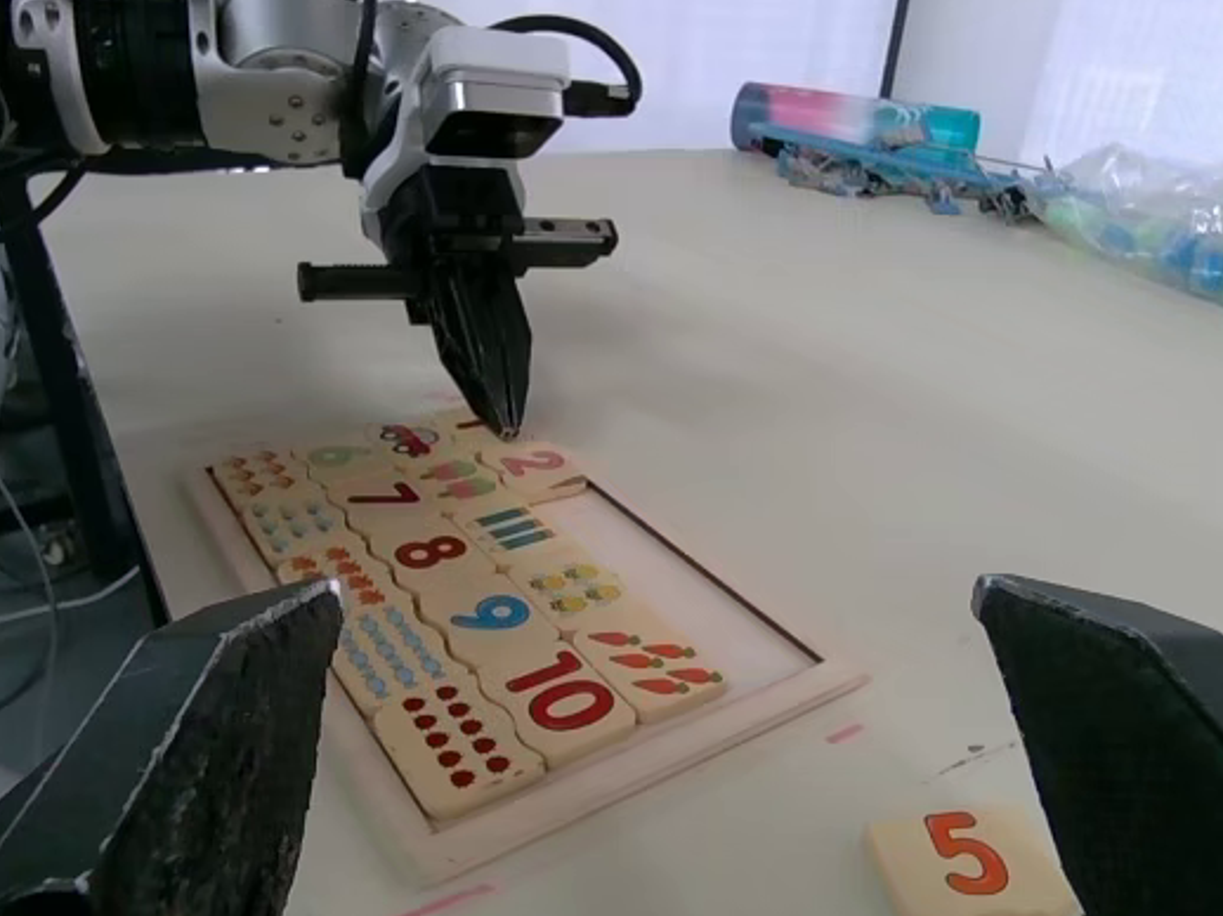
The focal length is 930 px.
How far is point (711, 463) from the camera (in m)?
0.340
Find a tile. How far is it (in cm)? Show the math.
Position in the image: (454, 744)
Edge pixels: (403, 780), (504, 714)
Span in pixels = sqrt((504 - 403)^2 + (780 - 714)^2) = 121 px
Real span: about 2.8 cm
Depth = focal length * real span / span in pixels = 930 * 2.8 / 121 = 21.5 cm
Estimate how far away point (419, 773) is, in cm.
20.1
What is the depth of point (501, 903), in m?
0.179
